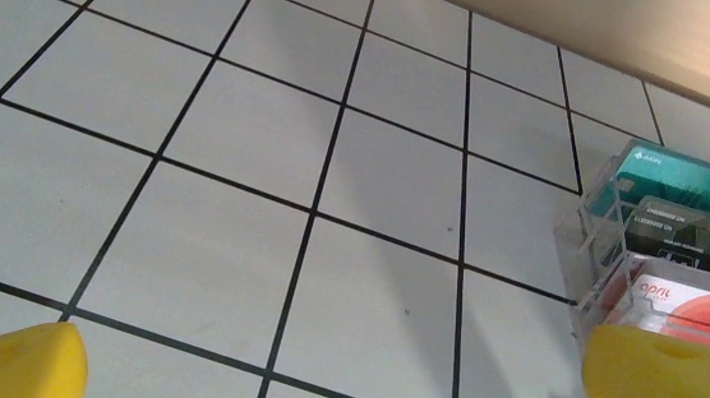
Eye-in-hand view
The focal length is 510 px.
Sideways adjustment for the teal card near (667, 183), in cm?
I'd say 21.8 centimeters to the right.
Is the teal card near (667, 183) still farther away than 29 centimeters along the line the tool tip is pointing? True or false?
false
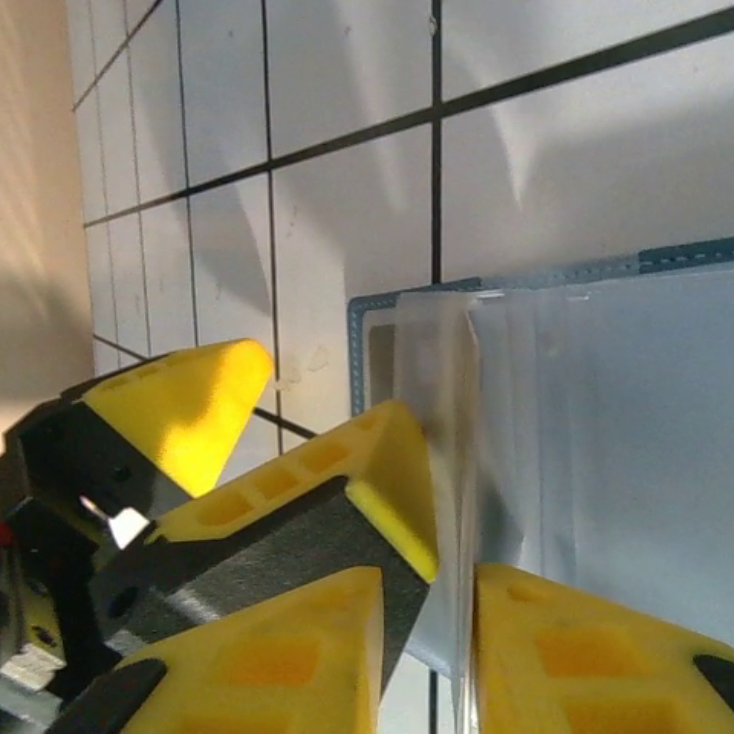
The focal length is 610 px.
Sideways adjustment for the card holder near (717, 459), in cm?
I'd say 4.7 centimeters to the right.
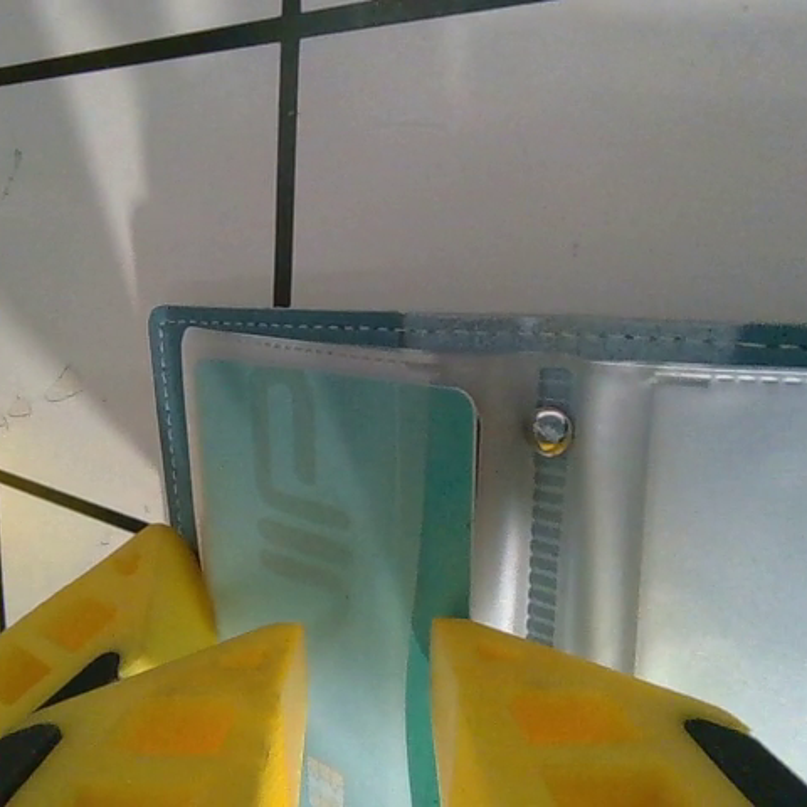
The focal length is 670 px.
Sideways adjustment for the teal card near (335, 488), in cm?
I'd say 0.5 centimeters to the left.
